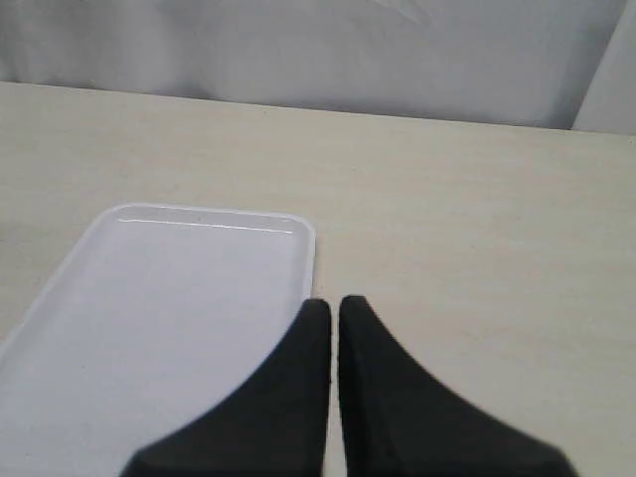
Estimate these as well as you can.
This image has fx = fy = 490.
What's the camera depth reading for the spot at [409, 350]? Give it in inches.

14.1 inches

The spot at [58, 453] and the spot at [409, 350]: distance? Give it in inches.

9.2 inches

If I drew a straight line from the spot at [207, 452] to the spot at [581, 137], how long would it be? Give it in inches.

29.3 inches

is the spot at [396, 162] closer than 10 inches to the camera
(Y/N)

N

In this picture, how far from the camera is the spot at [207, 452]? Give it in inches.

2.2 inches

